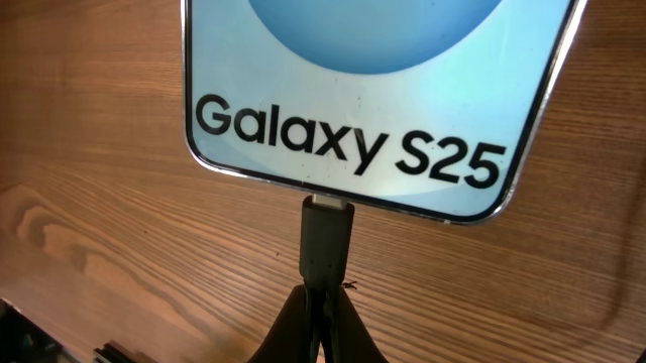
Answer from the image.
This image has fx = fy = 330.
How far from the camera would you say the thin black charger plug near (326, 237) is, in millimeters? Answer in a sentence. From the lens, the thin black charger plug near (326, 237) is about 80 mm away.
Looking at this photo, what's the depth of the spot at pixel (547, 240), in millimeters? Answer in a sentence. The z-distance from the camera to the spot at pixel (547, 240) is 212 mm.
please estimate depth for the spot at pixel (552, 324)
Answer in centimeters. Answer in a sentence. The camera sees the spot at pixel (552, 324) at a depth of 21.3 cm.
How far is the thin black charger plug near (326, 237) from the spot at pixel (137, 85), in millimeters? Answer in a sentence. Between the thin black charger plug near (326, 237) and the spot at pixel (137, 85), the distance is 412 mm.
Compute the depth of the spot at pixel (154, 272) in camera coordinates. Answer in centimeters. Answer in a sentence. Along the camera's viewing axis, the spot at pixel (154, 272) is 40.1 cm out.
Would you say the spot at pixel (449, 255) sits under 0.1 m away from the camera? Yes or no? no
